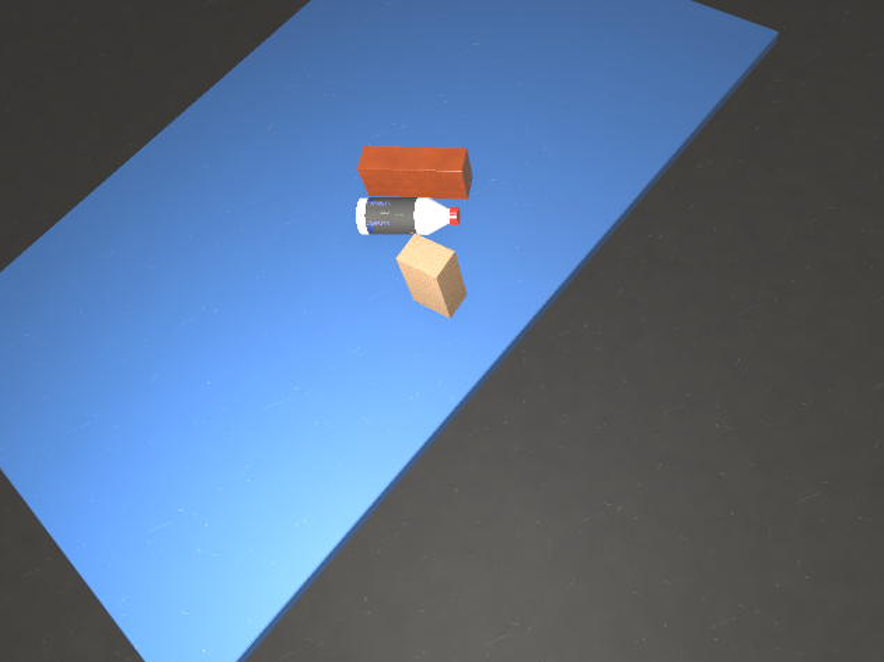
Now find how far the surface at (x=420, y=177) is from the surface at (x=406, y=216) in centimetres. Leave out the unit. 8.2
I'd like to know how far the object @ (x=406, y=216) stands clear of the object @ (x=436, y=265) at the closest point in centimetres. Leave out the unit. 7.2
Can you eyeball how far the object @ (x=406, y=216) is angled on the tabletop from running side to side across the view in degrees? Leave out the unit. 7
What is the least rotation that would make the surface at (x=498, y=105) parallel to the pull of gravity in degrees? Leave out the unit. 90
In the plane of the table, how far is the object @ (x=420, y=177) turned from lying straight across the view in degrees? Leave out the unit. 11
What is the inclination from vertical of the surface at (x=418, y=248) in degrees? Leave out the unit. 90
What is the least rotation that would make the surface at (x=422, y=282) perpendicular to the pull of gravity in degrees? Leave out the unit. 90
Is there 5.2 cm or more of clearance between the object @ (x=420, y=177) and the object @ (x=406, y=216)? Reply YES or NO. NO
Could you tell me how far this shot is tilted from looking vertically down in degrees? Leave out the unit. 28
